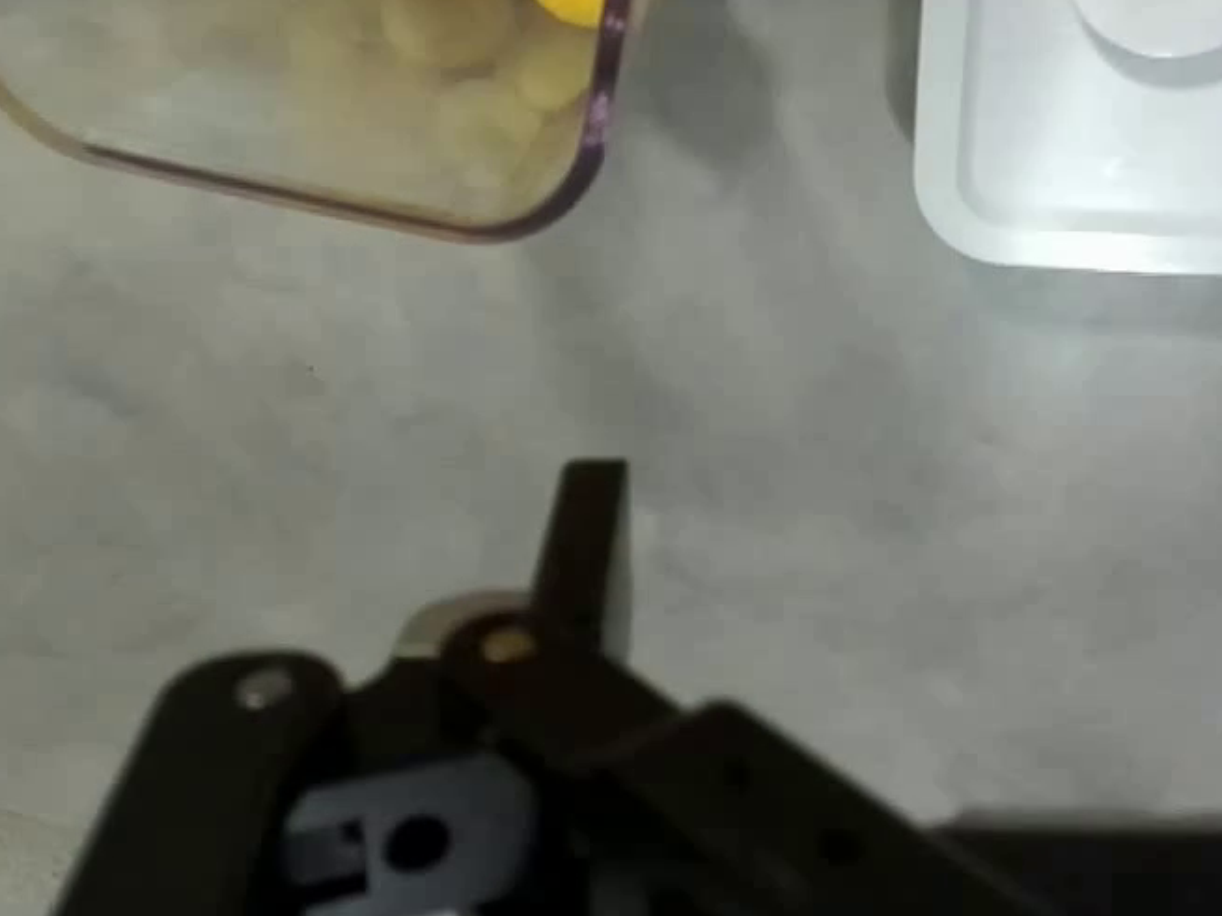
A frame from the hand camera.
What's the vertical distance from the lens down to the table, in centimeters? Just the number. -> 34.2
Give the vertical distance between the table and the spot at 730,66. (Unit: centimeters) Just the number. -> 0.0
